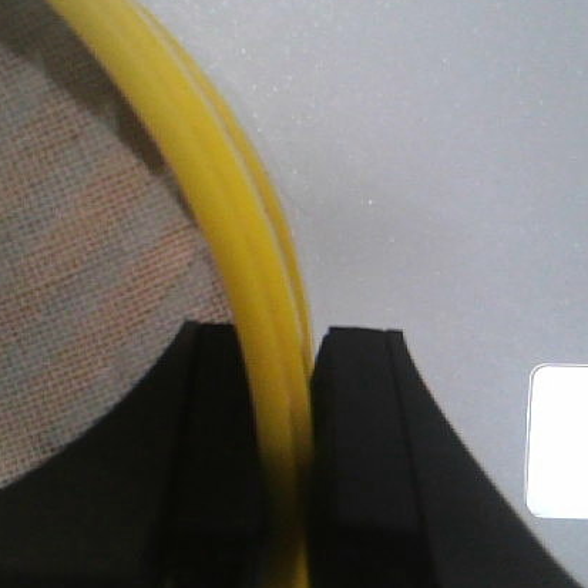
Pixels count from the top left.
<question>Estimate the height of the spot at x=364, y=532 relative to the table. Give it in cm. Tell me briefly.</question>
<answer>It's 8.7 cm up.</answer>
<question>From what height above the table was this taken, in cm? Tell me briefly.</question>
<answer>It's 15.5 cm up.</answer>
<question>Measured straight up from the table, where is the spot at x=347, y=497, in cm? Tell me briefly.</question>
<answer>Its height is 8.3 cm.</answer>
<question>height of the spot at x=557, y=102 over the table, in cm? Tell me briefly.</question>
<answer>Its height is 0.0 cm.</answer>
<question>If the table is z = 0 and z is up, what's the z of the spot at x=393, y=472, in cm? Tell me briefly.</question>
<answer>Its height is 7.9 cm.</answer>
